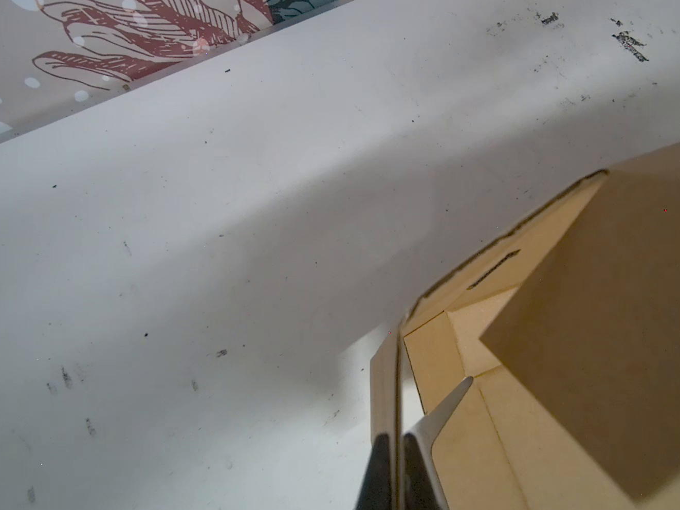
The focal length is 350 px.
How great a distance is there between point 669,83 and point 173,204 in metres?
0.50

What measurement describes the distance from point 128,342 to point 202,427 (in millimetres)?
79

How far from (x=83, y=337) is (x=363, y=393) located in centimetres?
19.7

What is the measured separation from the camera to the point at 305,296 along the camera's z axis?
264mm

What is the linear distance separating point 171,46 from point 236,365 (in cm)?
32.2

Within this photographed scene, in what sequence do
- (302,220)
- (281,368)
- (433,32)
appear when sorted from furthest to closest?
(433,32) → (302,220) → (281,368)

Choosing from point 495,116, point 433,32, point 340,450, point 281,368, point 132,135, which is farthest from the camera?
point 433,32

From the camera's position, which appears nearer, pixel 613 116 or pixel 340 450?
pixel 340 450

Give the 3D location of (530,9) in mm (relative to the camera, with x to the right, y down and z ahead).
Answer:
(222, -268, 371)

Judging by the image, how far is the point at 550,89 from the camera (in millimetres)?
323

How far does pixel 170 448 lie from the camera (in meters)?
0.24

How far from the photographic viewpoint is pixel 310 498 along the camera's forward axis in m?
0.21

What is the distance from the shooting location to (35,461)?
24.2 cm

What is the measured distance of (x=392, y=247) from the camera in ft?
0.89

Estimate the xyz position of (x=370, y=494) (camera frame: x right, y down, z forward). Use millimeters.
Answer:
(7, 47, 73)

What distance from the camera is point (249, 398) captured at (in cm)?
24.1

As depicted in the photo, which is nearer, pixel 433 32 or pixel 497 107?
pixel 497 107

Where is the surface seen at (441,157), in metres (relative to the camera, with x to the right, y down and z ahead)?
(0.093, -0.082, 0.301)

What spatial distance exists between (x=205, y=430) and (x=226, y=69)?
30.4cm

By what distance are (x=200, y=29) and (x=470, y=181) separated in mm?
320

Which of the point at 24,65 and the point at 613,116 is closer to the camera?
the point at 613,116

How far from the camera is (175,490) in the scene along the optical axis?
0.23m

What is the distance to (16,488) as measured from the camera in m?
0.24
